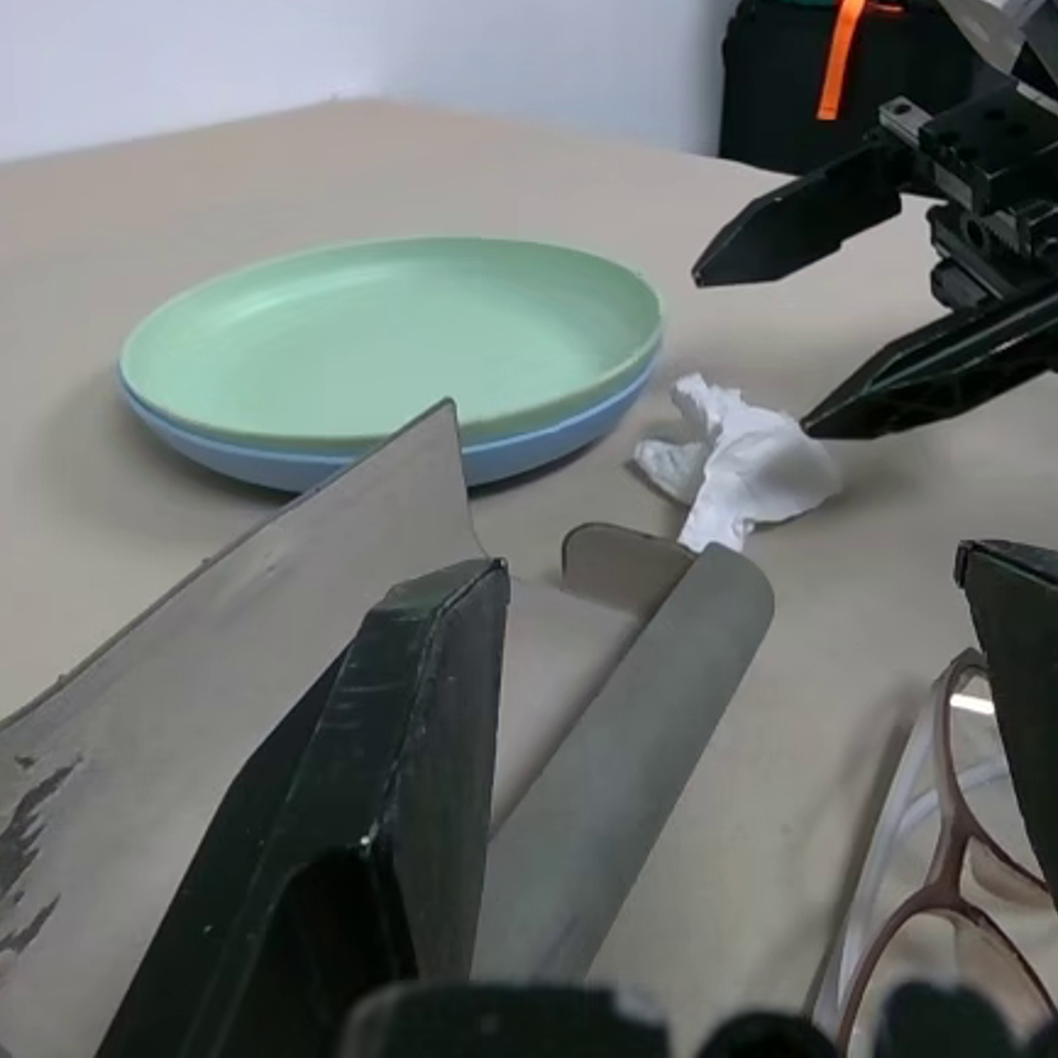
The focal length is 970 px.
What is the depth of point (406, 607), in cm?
8.1
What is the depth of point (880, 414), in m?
0.249
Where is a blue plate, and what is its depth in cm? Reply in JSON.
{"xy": [494, 460], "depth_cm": 28.7}
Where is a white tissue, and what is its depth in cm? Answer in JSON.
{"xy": [748, 470], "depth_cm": 28.2}
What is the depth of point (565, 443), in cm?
30.5
